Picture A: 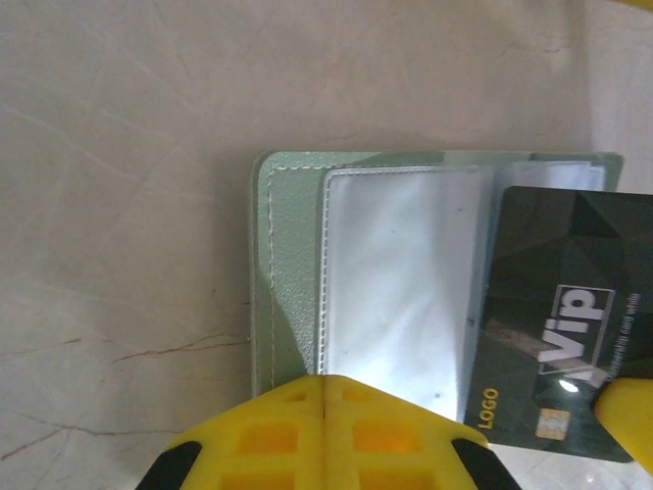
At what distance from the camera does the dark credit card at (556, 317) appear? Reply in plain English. The dark credit card at (556, 317) lies at roughly 0.117 meters from the camera.
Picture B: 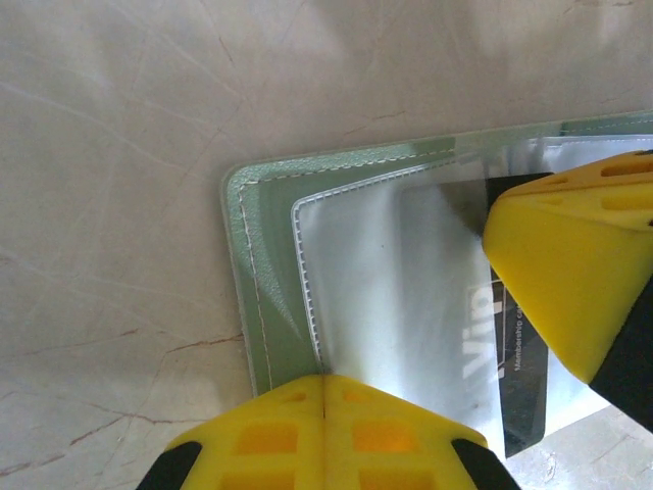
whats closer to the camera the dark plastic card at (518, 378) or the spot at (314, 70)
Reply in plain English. Between the spot at (314, 70) and the dark plastic card at (518, 378), the nearer to the camera turns out to be the spot at (314, 70).
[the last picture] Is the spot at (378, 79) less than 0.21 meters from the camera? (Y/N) Y.
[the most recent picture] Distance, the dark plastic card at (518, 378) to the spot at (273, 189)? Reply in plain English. The distance of the dark plastic card at (518, 378) from the spot at (273, 189) is about 0.096 meters.
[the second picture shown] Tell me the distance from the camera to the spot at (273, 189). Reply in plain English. Relative to the camera, the spot at (273, 189) sits at a depth of 0.080 meters.
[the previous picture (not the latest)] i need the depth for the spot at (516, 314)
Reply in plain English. Looking through the camera, the spot at (516, 314) is about 0.120 meters away.
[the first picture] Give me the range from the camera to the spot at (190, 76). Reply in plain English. The spot at (190, 76) lies at roughly 0.076 meters from the camera.
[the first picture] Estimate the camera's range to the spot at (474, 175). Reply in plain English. From where the picture was taken, the spot at (474, 175) is about 0.114 meters away.
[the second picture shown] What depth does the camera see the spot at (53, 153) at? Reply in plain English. The distance between the camera and the spot at (53, 153) comes out to 0.064 meters.
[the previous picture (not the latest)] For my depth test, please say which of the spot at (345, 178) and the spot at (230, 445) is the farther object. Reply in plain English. Of the two, the spot at (345, 178) and the spot at (230, 445), the farther is the spot at (345, 178).
